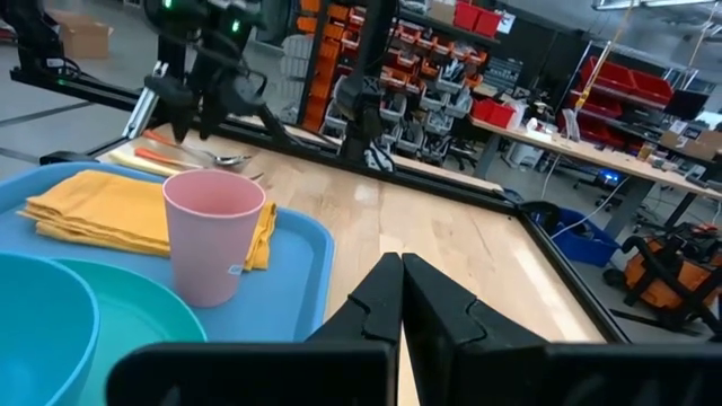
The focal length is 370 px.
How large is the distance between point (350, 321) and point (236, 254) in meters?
0.277

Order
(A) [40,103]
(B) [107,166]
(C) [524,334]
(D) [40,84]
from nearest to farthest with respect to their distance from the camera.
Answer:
(C) [524,334]
(B) [107,166]
(D) [40,84]
(A) [40,103]

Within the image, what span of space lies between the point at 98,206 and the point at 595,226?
314.2 centimetres

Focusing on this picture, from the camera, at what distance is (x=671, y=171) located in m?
2.782

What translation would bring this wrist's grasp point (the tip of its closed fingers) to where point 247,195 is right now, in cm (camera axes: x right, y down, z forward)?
(-11.7, -2.8, 22.7)

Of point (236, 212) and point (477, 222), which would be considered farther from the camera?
point (477, 222)

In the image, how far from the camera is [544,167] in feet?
12.541

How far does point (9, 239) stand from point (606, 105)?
441.9 centimetres

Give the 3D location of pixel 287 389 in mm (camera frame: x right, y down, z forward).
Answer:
(-7, 18, 35)

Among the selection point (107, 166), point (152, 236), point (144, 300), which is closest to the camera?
point (144, 300)

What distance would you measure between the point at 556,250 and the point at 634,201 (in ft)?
9.306

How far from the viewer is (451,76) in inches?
83.24

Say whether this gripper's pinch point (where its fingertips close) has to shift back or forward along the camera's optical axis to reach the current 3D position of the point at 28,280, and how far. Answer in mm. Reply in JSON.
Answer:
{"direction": "forward", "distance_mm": 108}

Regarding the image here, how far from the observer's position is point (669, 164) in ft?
9.201

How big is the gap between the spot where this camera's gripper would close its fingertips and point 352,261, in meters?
0.358

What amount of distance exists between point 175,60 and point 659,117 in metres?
4.409

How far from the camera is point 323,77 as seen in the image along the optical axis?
244.3 centimetres

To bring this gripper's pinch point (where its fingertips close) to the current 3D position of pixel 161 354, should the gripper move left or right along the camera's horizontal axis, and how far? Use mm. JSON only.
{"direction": "left", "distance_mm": 30}

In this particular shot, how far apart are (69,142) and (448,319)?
8.970 feet

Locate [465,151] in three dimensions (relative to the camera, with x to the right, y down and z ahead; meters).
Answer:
(0.935, -0.497, 3.319)

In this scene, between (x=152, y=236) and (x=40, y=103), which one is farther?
(x=40, y=103)

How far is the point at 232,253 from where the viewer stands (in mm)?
313

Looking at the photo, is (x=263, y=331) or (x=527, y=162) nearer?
(x=263, y=331)

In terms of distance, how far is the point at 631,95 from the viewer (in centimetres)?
351.2

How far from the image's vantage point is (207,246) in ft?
0.977

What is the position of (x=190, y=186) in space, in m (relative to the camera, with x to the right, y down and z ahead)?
(-0.153, -0.017, 0.322)

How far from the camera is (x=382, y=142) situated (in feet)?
2.448
